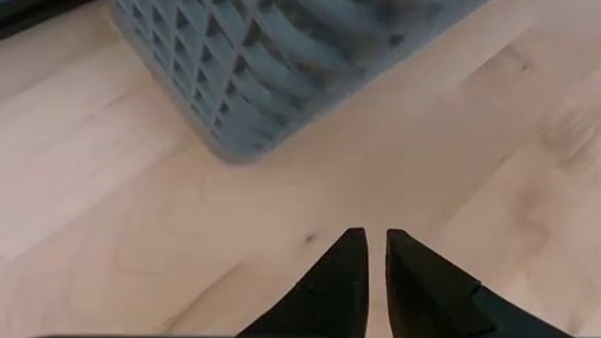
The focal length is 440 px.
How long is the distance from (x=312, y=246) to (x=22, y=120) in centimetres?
11.0

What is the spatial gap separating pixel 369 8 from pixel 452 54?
0.167m

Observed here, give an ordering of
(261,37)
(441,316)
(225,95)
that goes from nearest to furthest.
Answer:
1. (441,316)
2. (261,37)
3. (225,95)

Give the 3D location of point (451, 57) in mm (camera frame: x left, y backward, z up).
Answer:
(-76, -216, 56)

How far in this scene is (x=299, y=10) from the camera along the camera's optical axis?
0.076 m

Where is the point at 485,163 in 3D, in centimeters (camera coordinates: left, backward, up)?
(-9.2, -21.0, 0.3)

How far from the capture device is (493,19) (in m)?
0.229

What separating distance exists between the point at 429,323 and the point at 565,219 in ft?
0.622

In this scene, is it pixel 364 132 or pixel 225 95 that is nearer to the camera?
pixel 225 95

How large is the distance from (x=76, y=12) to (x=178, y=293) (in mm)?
108

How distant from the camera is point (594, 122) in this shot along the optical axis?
0.786ft

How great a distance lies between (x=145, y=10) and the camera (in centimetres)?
12.7

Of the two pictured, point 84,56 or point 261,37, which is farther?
point 84,56

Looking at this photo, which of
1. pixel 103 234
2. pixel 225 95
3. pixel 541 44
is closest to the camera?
pixel 225 95

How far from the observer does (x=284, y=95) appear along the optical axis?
0.341 ft

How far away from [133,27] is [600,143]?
247 millimetres

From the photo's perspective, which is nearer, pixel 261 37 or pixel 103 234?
pixel 261 37

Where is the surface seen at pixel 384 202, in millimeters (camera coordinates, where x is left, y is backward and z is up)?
(-37, -190, -15)

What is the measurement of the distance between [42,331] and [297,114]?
109mm

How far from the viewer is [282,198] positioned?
17.7 cm

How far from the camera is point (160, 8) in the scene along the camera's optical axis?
11.7 cm

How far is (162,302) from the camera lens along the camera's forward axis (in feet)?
0.514

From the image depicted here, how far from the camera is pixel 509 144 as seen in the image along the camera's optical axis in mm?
217
